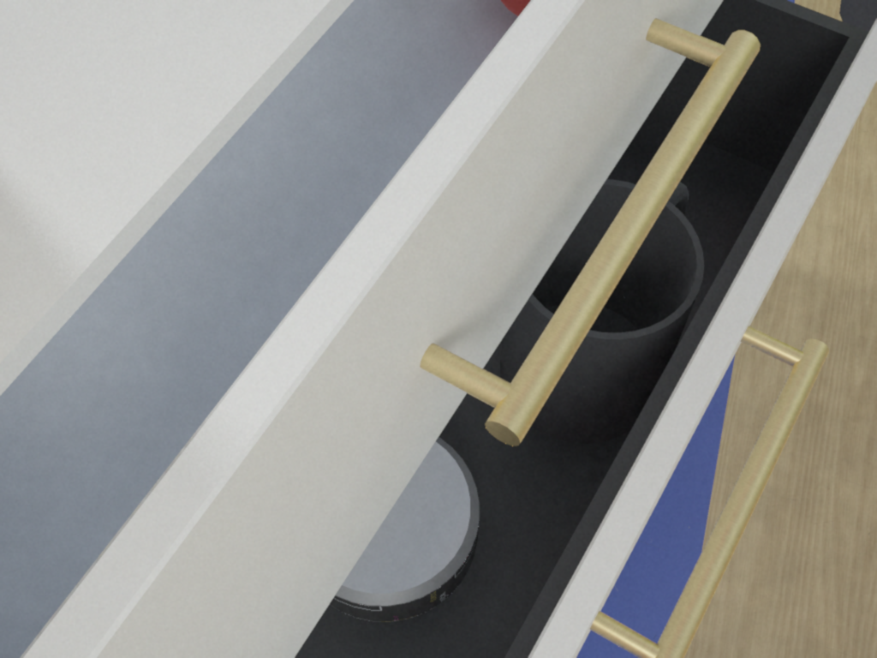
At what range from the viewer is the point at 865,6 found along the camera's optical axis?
0.708m

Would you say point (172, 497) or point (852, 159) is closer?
point (172, 497)

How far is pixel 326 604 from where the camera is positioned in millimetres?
326

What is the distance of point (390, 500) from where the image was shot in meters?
0.337

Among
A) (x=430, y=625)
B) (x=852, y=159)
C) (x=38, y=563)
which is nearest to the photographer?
(x=38, y=563)

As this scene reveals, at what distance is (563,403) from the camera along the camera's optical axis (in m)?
0.479

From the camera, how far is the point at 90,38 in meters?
0.253

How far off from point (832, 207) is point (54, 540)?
1593 mm

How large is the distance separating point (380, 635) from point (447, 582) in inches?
1.74

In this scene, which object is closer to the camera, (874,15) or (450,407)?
(450,407)

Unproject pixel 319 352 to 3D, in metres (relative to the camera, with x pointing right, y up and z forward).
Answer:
(-0.025, -0.005, 0.222)

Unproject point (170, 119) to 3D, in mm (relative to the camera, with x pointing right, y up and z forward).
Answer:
(-61, 48, 240)

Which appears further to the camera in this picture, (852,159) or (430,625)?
(852,159)

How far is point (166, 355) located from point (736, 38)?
224mm

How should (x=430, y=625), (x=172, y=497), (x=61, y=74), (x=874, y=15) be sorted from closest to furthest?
(x=172, y=497) < (x=61, y=74) < (x=430, y=625) < (x=874, y=15)

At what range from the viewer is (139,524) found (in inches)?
7.97

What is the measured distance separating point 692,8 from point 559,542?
0.790 feet

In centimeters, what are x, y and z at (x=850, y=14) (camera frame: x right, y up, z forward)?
(28.3, 21.5, 72.0)

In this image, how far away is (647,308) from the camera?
517 mm

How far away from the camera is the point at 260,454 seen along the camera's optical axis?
0.713 ft

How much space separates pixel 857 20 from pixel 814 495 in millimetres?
900

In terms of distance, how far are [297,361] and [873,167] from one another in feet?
5.671

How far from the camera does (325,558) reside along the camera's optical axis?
29.9cm
